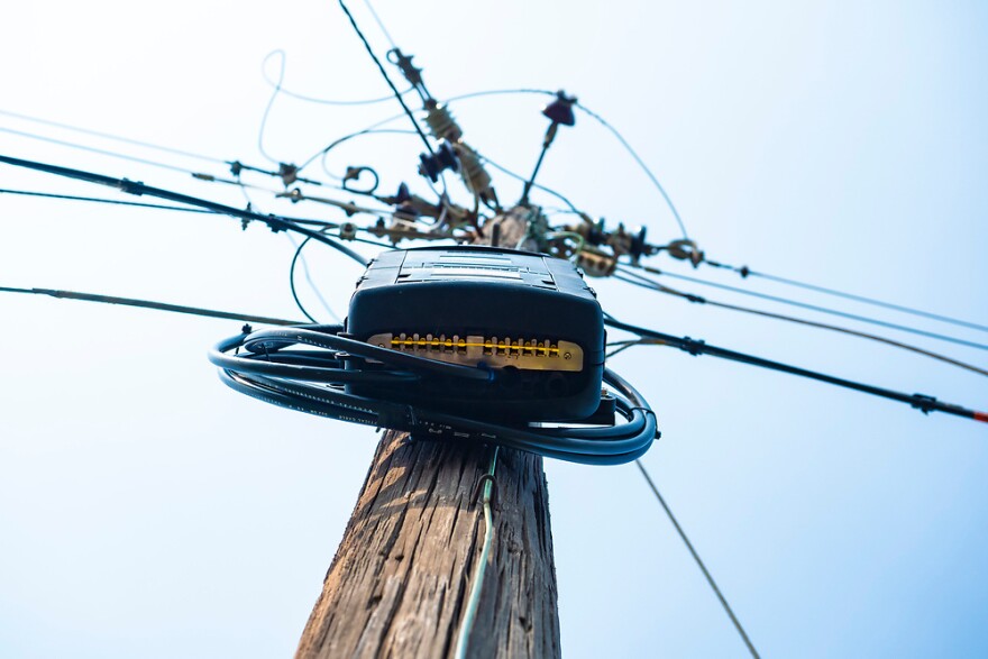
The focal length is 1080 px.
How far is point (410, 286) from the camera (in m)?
1.090
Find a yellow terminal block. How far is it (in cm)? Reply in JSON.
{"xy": [488, 350], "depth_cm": 108.1}
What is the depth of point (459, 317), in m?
1.082
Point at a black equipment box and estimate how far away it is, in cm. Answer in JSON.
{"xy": [486, 329], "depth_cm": 108.2}
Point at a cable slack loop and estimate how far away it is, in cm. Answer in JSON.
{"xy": [360, 365], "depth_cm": 110.5}
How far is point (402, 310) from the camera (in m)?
1.085
